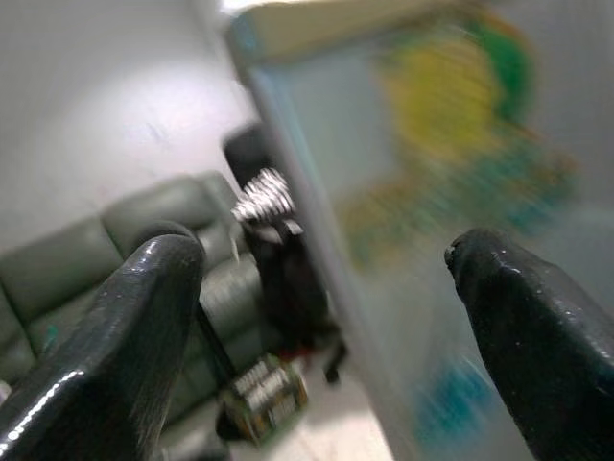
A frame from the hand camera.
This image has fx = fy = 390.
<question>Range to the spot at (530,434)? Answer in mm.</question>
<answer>72</answer>
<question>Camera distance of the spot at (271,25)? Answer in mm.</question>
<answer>232</answer>
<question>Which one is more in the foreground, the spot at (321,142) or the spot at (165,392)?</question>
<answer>spot at (165,392)</answer>
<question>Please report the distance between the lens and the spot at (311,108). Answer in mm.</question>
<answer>255</answer>
